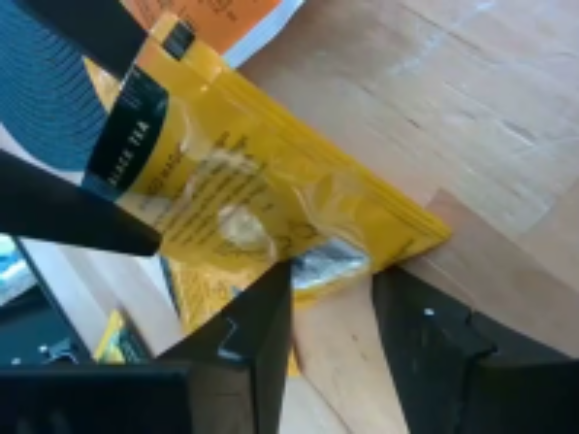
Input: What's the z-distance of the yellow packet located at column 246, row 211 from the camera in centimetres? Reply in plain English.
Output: Looks like 9.4 centimetres.
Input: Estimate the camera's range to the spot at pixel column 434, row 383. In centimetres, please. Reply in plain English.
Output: Close to 7.1 centimetres.
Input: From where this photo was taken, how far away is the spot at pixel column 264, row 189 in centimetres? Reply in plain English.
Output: Looks like 8.9 centimetres.
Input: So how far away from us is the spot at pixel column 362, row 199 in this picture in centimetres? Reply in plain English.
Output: Roughly 8.7 centimetres.
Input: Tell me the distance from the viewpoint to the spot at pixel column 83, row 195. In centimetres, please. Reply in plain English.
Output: 8.4 centimetres, roughly.
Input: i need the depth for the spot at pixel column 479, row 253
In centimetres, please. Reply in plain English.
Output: Roughly 8.6 centimetres from the viewpoint.
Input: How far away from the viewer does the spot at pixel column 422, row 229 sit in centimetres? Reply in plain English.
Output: Depth: 8.9 centimetres.
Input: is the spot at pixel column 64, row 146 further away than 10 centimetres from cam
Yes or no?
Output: Yes.
